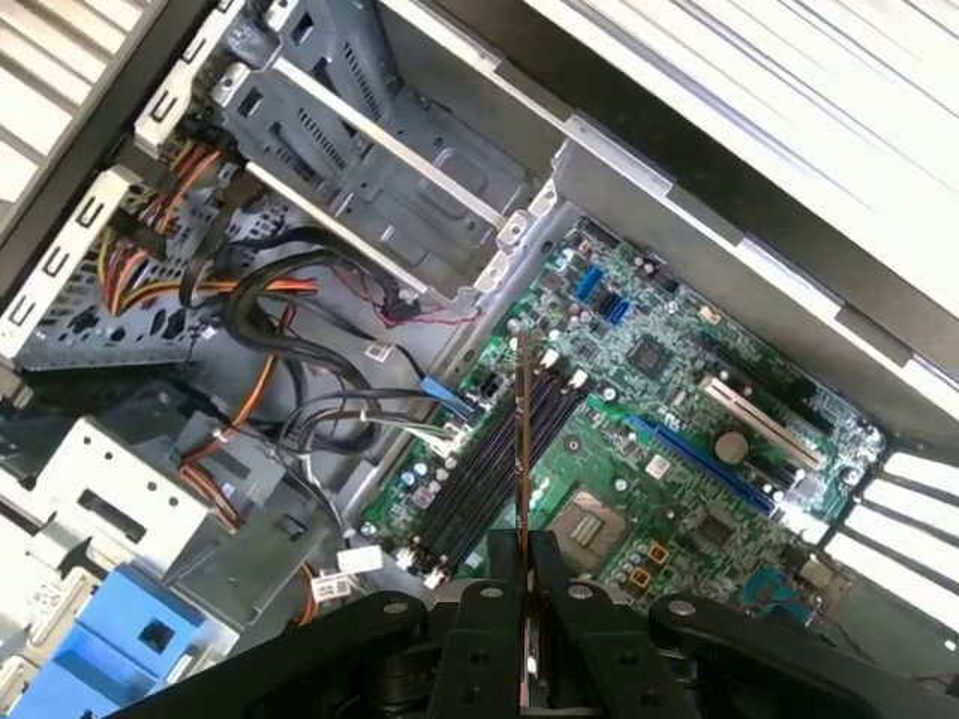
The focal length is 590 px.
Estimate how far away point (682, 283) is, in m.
0.362
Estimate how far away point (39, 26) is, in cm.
36.7
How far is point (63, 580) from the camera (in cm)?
22.6
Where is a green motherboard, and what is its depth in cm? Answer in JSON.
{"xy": [700, 441], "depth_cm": 36.7}
